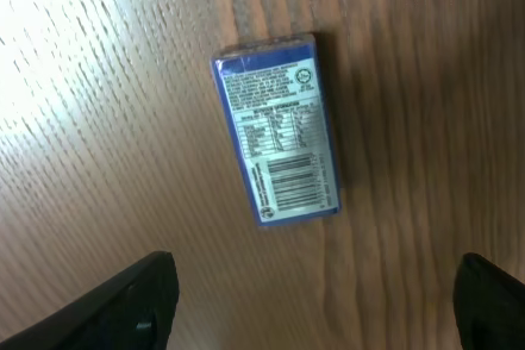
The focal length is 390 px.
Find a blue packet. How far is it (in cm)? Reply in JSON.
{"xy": [266, 74], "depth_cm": 14.2}
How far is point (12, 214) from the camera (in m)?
0.178
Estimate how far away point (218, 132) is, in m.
0.173
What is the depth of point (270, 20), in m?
0.156
